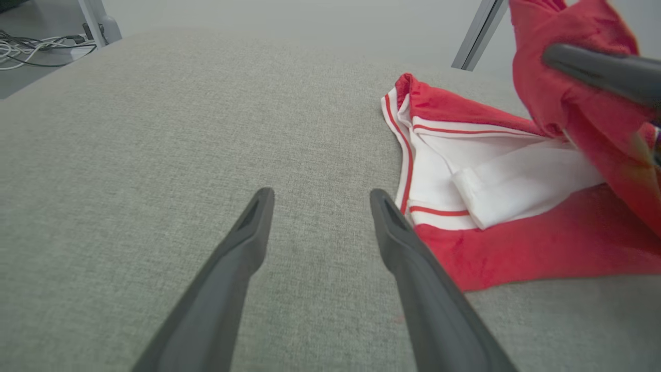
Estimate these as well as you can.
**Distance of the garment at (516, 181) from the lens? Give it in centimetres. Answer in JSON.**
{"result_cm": 16.4}

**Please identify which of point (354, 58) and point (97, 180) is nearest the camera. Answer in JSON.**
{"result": "point (97, 180)"}

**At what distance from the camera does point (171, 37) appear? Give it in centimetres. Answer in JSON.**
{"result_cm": 34.7}

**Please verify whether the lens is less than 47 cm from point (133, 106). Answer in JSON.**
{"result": true}

